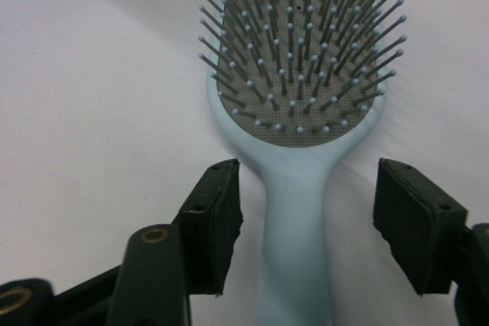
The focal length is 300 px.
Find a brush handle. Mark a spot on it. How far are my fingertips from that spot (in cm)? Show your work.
Where the fingertips would meet: pixel (306, 179), depth ~ 11.2 cm
Brush handle: pixel (295, 281), depth ~ 8.3 cm
Ahead = object depth - fingertip depth = 8.3 - 11.2 = -2.9 cm
Right of the fingertips ~ -0.5 cm
Down from the fingertips ~ 2.7 cm
Straight-line distance = sqrt(ahead**2 + right**2 + down**2) = sqrt((-2.9)**2 + (-0.5)**2 + 2.7**2) = 4.0 cm
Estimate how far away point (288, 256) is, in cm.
8.5
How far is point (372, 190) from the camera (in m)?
0.121
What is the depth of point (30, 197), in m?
0.125
